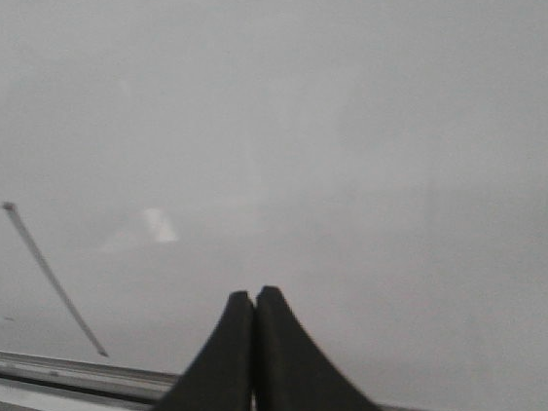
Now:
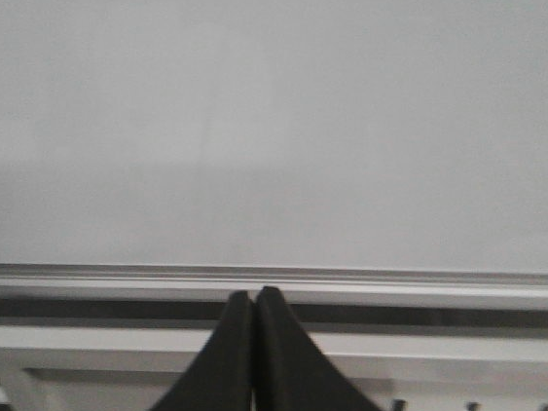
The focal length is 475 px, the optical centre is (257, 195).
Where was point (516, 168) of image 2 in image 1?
out of view
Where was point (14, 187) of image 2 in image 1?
hidden
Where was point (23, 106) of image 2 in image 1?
[270, 237]
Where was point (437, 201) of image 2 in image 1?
out of view
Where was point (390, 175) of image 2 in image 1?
out of view
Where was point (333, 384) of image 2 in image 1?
on the gripper
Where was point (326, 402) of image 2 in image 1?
on the gripper
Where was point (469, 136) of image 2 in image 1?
out of view
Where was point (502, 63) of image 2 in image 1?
out of view
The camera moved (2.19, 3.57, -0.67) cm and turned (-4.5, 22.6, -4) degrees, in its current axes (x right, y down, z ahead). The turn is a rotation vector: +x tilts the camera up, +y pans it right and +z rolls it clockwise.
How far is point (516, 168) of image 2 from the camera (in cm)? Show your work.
In image 1: out of view, so can't triangulate
Estimated depth ≈ 21.6 cm
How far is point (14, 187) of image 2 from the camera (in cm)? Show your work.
In image 1: hidden, so can't triangulate
Estimated depth ≈ 21.2 cm
